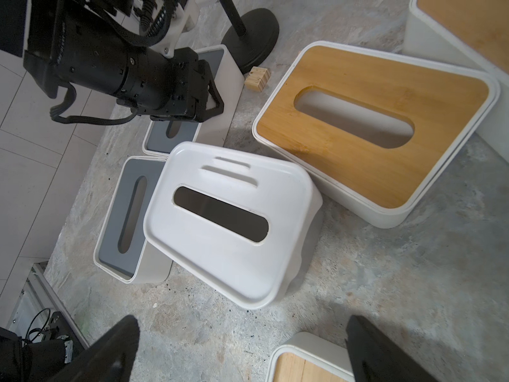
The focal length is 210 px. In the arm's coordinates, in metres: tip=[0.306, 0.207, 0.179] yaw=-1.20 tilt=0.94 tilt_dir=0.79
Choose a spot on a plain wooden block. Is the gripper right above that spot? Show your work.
Plain wooden block: at (257, 78)
Spot straight below the gripper: (318, 305)
Gap right in the image ~ -0.054 m
Gap up in the image ~ 0.306 m
Image right, in the arm's axes = (cos(yaw), sin(yaw)) = (cos(-1.20), sin(-1.20)) = (0.362, -0.932)
Image up, in the arm's axes = (-sin(yaw), cos(yaw)) = (0.932, 0.362)
Move = gap right * image right + gap up * image up = -0.054 * (0.362, -0.932) + 0.306 * (0.932, 0.362) = (0.266, 0.161) m
New position = tip + move = (0.306, 0.207) + (0.266, 0.161) = (0.572, 0.368) m
Distance to move = sqrt(0.266**2 + 0.161**2) = 0.311 m
Lined up (within 0.02 m)? 0.311 >= 0.02, so no
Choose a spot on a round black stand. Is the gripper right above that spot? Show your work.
Round black stand: at (251, 36)
Spot straight below the gripper: (318, 305)
Gap right in the image ~ -0.062 m
Gap up in the image ~ 0.398 m
Image right, in the arm's axes = (cos(yaw), sin(yaw)) = (cos(-1.20), sin(-1.20)) = (0.362, -0.932)
Image up, in the arm's axes = (-sin(yaw), cos(yaw)) = (0.932, 0.362)
Move = gap right * image right + gap up * image up = -0.062 * (0.362, -0.932) + 0.398 * (0.932, 0.362) = (0.348, 0.202) m
New position = tip + move = (0.306, 0.207) + (0.348, 0.202) = (0.654, 0.409) m
Distance to move = sqrt(0.348**2 + 0.202**2) = 0.402 m
Lined up (within 0.02 m)? 0.402 >= 0.02, so no
